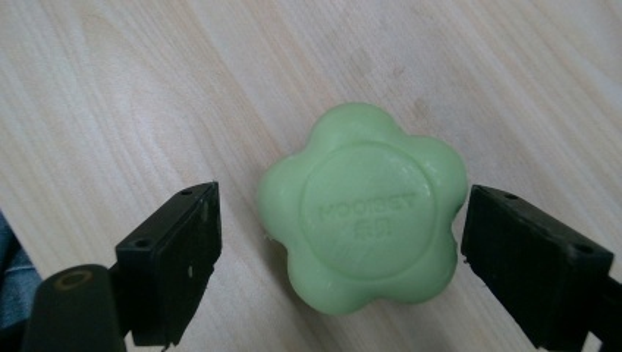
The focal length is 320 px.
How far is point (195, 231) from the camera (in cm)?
7.7
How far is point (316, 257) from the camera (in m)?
0.090
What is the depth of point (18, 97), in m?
0.127
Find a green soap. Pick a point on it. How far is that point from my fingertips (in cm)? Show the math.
Where the fingertips would meet: at (335, 194), depth ≈ 11.2 cm
Green soap: at (361, 197), depth ≈ 9.0 cm
Ahead = object depth - fingertip depth = 9.0 - 11.2 = -2.2 cm
Right of the fingertips ≈ 0.6 cm
Down from the fingertips ≈ 0.0 cm
Straight-line distance = √(ahead² + right² + down²) = √((-2.2)² + 0.6² + 0.0²) = 2.3 cm
